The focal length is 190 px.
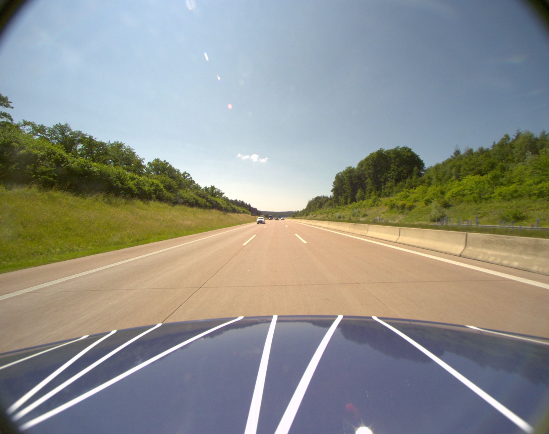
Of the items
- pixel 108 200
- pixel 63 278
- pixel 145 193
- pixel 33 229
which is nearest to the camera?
pixel 63 278

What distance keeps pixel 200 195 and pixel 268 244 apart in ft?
169

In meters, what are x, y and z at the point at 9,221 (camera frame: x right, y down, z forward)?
(-14.92, 0.14, 10.79)

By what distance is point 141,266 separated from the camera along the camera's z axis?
7.00m

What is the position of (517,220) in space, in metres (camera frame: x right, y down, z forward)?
(30.10, 0.21, 23.99)

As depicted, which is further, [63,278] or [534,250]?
[63,278]

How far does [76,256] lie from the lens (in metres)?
8.81

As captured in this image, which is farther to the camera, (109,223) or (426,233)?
(109,223)

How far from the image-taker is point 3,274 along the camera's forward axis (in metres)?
6.45

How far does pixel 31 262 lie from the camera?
876 cm

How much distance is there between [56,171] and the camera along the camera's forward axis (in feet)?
58.7

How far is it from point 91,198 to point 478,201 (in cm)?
5615

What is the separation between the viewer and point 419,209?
4553 cm

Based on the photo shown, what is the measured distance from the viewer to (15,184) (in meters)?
15.0

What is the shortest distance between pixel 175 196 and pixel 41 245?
30.0 meters

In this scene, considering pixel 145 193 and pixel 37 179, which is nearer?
pixel 37 179

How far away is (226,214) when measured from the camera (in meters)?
65.0

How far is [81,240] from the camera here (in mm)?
12311

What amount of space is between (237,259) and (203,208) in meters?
45.3

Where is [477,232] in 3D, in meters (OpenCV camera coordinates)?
(7.37, 0.49, 7.05)

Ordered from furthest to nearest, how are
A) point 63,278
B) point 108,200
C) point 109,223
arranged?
point 108,200
point 109,223
point 63,278

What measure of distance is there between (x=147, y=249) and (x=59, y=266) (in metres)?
3.67

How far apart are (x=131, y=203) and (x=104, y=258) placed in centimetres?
1869
